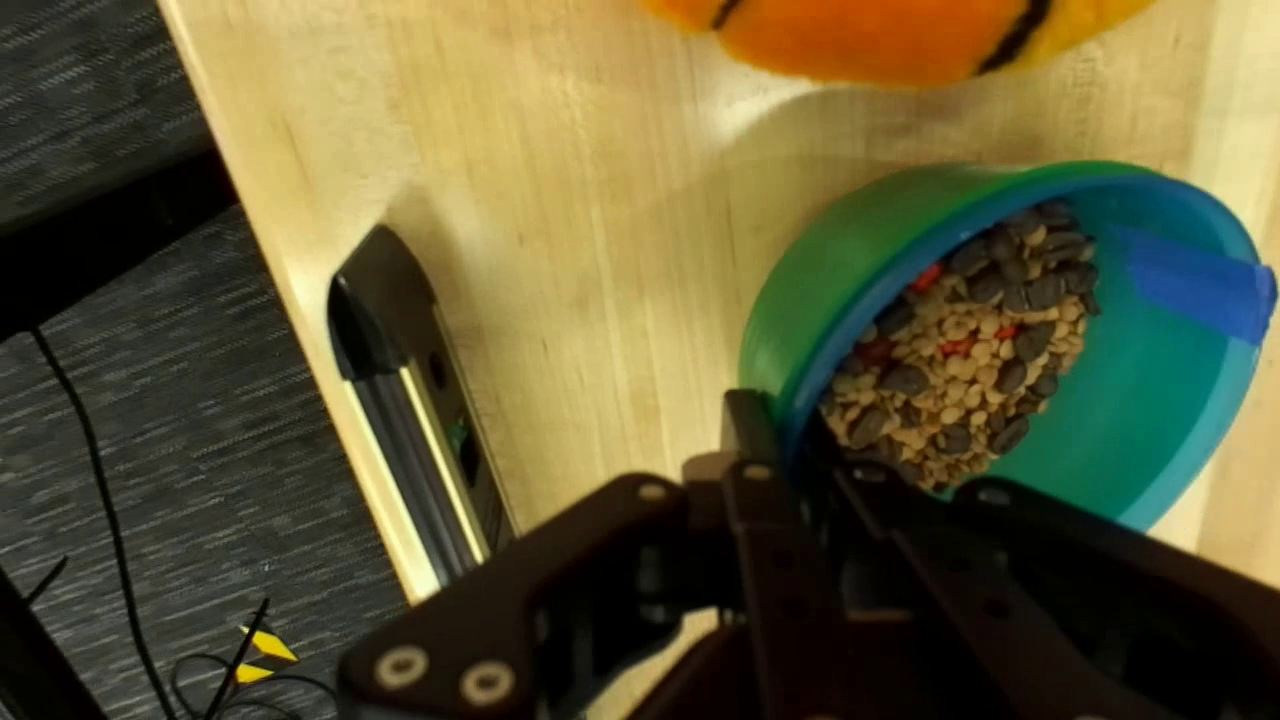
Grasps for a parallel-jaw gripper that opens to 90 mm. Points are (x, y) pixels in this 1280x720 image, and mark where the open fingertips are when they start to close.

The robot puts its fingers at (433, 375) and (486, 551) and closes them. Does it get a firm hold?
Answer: No

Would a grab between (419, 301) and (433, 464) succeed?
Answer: No

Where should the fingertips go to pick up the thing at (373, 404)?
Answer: [[340, 410], [515, 364]]

